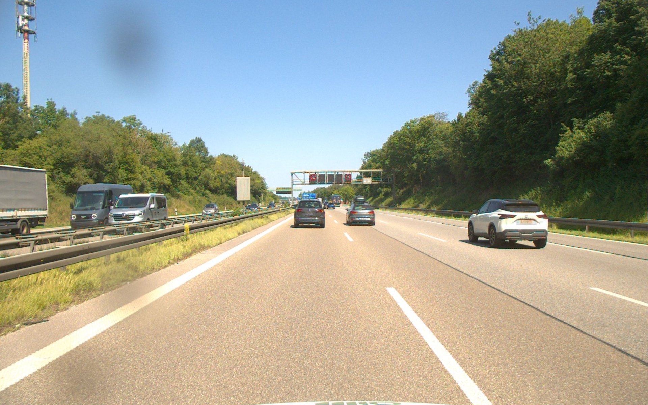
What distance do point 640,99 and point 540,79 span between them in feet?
43.6

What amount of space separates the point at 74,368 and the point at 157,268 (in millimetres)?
6940

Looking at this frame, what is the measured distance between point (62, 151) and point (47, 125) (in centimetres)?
1781

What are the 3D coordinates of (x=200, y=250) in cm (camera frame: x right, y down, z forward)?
(-388, 147, 1641)

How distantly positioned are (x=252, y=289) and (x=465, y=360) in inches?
197

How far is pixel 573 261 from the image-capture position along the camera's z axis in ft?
46.9

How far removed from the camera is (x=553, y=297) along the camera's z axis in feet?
29.1

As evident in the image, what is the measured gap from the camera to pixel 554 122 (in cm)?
5266

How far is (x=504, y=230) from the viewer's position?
1798 centimetres

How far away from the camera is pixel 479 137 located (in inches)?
2593

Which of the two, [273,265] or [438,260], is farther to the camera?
[438,260]

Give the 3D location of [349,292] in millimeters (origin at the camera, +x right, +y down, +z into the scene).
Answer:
(343, 1522, 9344)

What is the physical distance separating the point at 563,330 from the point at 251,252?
437 inches

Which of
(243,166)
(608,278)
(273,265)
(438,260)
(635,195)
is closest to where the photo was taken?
(608,278)

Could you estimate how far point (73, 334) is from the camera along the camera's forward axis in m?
6.24

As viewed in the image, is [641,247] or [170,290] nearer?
[170,290]

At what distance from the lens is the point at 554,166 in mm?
43267

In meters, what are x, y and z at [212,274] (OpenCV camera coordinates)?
(-2.48, 1.52, 11.53)

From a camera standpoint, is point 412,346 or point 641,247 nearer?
point 412,346

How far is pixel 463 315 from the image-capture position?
7413 millimetres

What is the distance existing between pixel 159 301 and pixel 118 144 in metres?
72.2

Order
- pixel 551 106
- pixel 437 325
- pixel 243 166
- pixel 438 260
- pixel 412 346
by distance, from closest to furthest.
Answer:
1. pixel 412 346
2. pixel 437 325
3. pixel 438 260
4. pixel 243 166
5. pixel 551 106

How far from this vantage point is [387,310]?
305 inches
